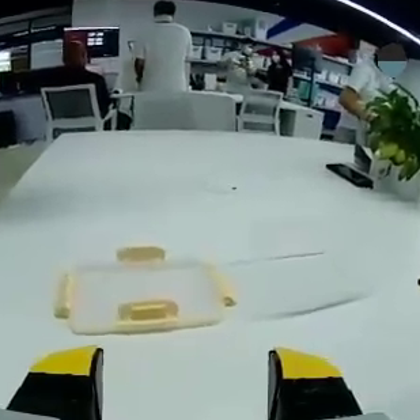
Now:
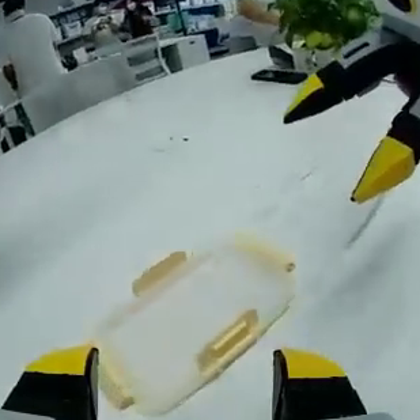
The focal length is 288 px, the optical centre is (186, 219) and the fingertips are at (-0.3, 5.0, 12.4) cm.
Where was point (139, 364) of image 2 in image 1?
[84, 298]
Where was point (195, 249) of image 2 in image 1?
[173, 256]
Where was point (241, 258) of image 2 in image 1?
[198, 275]
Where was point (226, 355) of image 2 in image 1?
[140, 322]
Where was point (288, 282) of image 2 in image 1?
[221, 311]
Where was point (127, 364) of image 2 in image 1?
[78, 294]
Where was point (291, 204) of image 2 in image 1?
[261, 266]
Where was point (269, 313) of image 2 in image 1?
[191, 320]
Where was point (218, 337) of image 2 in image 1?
[139, 303]
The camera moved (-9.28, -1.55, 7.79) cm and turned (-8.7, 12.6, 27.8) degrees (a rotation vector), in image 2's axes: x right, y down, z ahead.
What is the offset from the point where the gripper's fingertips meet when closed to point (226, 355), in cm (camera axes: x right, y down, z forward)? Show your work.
Match in image 1: (140, 322)
Lens distortion: large, but it mostly cancels out here
With the camera's turn undone = (140, 322) rotated by (8.7, -12.6, -27.8) degrees = (122, 304)
Disparity in x = 122 - 226 = -104 px
Pixels from centre = 122 - 186 = -64 px
Depth = (focal length × move right - pixels from centre × move ahead) / disparity = (288 × (-9.28) - (-64) × 7.79) / (-104) = (-2672.64 - (-498.56)) / (-104) = -2174.08 / (-104) = 20.9 cm
Right of the camera ≈ 3.1 cm
Down from the camera ≈ 10.8 cm
Offset = (right, down, depth) - fingertips = (3.1, 10.8, 20.9) - (-0.3, 5.0, 12.4) = (3.4, 5.8, 8.5) cm
Between the fingers? no
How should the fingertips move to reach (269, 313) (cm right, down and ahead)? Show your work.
Match in image 1: (191, 320)
Lens distortion: large, but it mostly cancels out here
With the camera's turn undone = (191, 320) rotated by (8.7, -12.6, -27.8) degrees = (165, 276)
Disparity in x = 165 - 269 = -104 px
Pixels from centre = 165 - 186 = -21 px
Depth = (focal length × move right - pixels from centre × move ahead) / disparity = (288 × (-9.28) - (-21) × 7.79) / (-104) = (-2672.64 - (-163.59)) / (-104) = -2509.05 / (-104) = 24.1 cm
Right of the camera ≈ 7.4 cm
Down from the camera ≈ 8.4 cm
Offset = (right, down, depth) - fingertips = (7.4, 8.4, 24.1) - (-0.3, 5.0, 12.4) = (7.7, 3.4, 11.7) cm
Between the fingers? no
